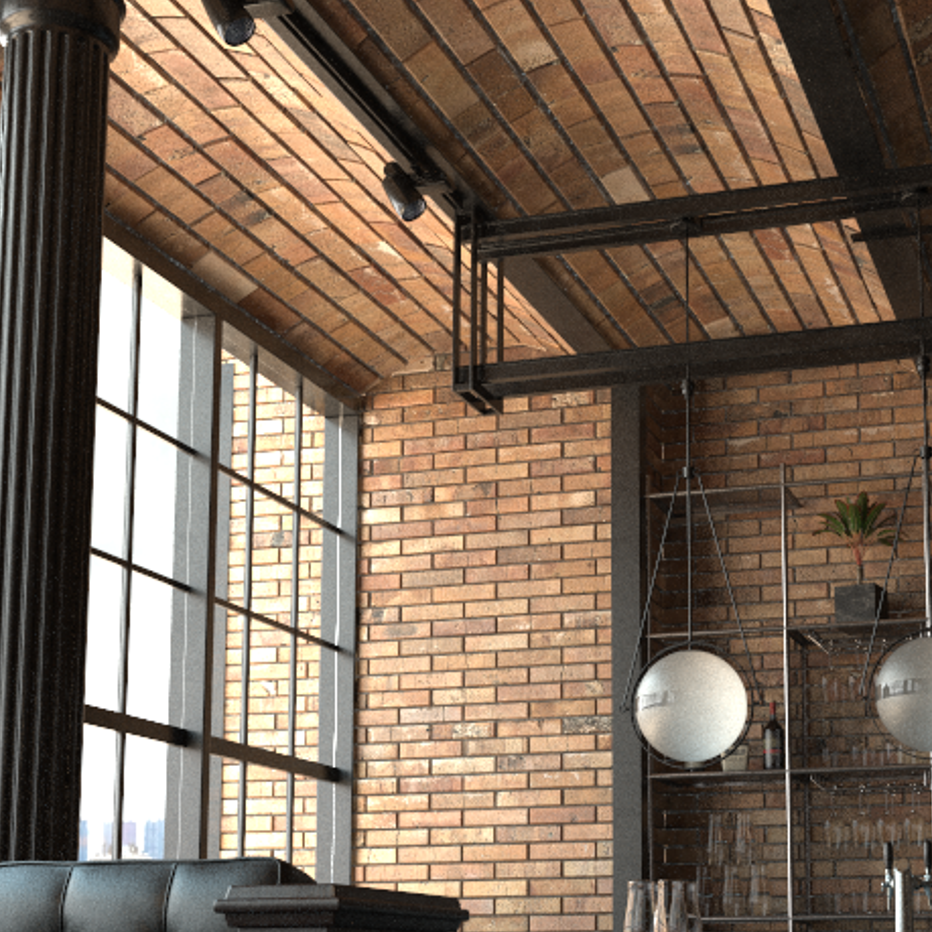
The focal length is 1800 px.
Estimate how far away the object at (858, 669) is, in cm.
708.8
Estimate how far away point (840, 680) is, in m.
7.229
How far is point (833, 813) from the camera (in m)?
6.989
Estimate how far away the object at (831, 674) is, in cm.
711.9
